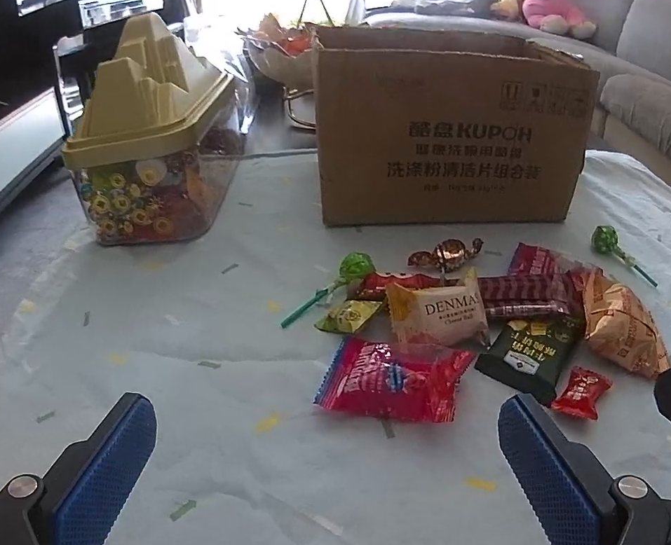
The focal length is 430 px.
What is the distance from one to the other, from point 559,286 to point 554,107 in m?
0.145

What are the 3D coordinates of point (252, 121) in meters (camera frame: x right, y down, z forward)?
(-0.125, -0.230, 0.621)

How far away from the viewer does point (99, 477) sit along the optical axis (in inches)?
2.88

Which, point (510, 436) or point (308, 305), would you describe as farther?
point (308, 305)

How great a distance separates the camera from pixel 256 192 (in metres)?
0.417

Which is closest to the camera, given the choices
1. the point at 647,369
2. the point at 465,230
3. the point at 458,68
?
the point at 647,369

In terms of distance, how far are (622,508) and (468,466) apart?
0.148m

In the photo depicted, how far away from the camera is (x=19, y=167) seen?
1.151 meters

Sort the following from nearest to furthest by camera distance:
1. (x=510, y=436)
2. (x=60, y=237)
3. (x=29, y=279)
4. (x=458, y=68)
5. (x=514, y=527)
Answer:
1. (x=510, y=436)
2. (x=514, y=527)
3. (x=458, y=68)
4. (x=29, y=279)
5. (x=60, y=237)

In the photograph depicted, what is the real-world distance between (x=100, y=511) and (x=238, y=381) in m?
0.169

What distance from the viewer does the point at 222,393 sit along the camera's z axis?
0.233 metres

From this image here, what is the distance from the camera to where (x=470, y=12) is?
188.8 centimetres

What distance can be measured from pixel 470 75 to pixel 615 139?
1.244 meters

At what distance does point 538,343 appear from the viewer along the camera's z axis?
0.240 meters

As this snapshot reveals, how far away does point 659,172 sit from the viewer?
0.955 m

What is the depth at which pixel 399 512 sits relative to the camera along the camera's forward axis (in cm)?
17.6

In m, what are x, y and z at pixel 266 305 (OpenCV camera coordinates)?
(-0.046, 0.023, 0.289)

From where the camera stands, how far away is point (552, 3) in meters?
1.843

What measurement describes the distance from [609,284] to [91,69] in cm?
224.7

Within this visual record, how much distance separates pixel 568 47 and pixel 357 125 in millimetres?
1687

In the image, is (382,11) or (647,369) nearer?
(647,369)

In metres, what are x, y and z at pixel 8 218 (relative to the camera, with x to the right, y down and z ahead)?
(-1.249, -0.209, 1.298)

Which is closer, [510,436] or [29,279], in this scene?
[510,436]
